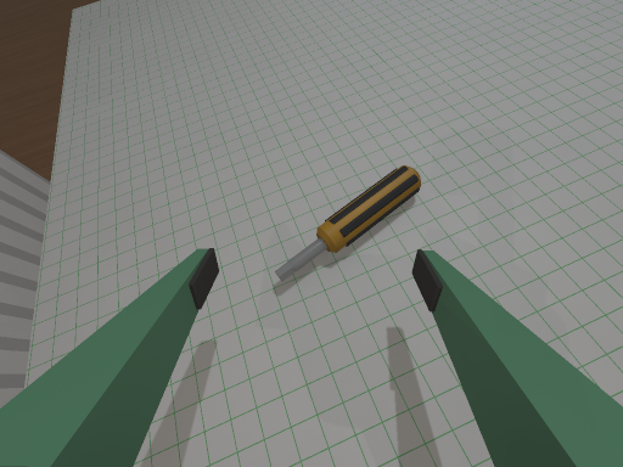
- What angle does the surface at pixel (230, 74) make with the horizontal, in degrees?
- 0°
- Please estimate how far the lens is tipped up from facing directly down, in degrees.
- 29°
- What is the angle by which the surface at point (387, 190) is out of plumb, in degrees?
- 82°
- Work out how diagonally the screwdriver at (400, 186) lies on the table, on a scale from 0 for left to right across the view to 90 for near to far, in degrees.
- 37°
